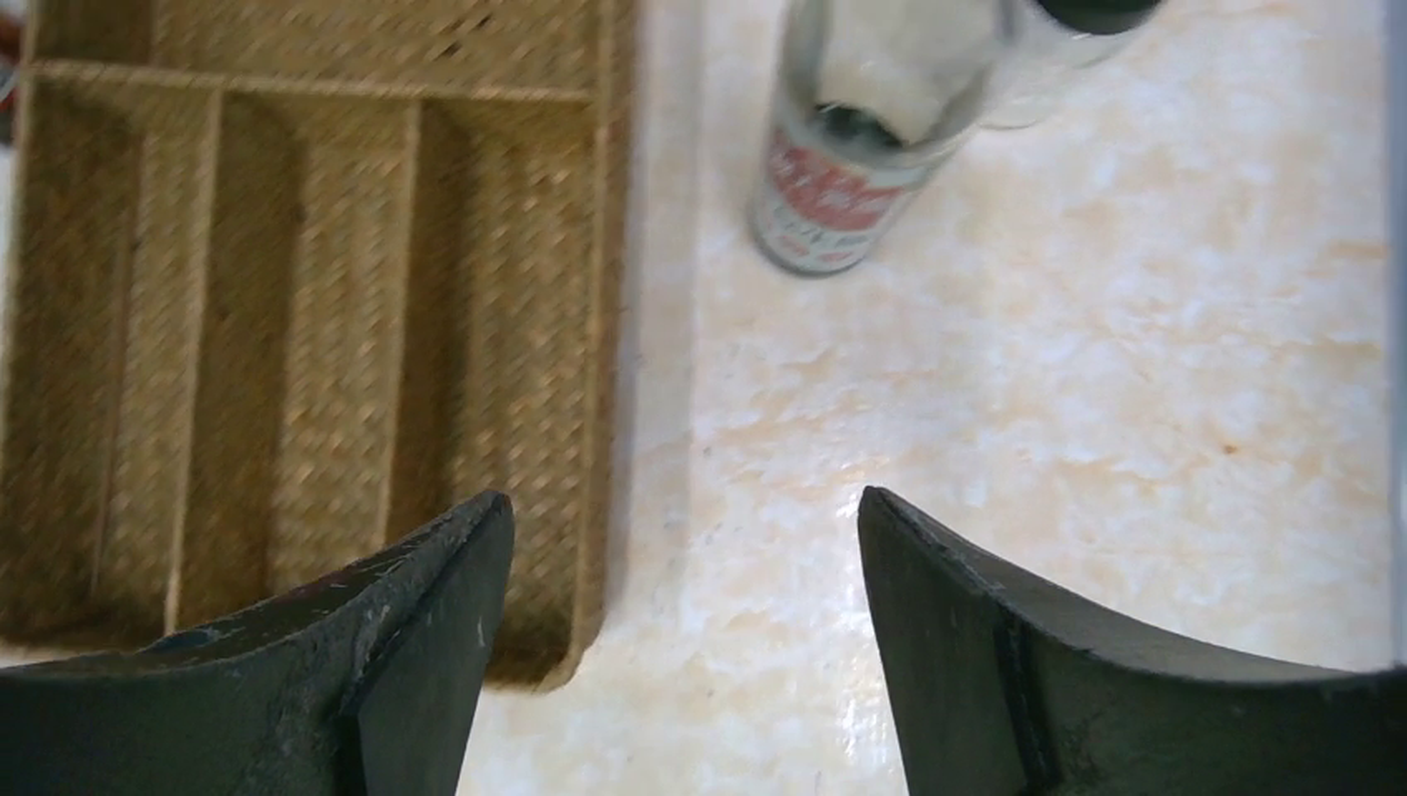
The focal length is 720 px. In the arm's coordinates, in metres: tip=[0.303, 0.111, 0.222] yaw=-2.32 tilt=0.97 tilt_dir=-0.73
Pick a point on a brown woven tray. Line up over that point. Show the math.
Brown woven tray: pixel (314, 294)
Where the gripper would land: (700, 486)
Gap right in the picture ≈ -0.195 m
Gap up in the picture ≈ 0.096 m
Picture right, in the arm's axes = (cos(yaw), sin(yaw)) = (cos(-2.32), sin(-2.32)) = (-0.681, -0.732)
Picture up, in the arm's axes = (-sin(yaw), cos(yaw)) = (0.732, -0.681)
Move = gap right × picture right + gap up × picture up = -0.195 × (-0.681, -0.732) + 0.096 × (0.732, -0.681) = (0.203, 0.077) m
Goal = tip + move = (0.303, 0.111) + (0.203, 0.077) = (0.506, 0.188) m
Distance to move = √(0.203² + 0.077²) = 0.217 m
Lined up before the move (within 0.02 m)? 0.217 ≥ 0.02, so no
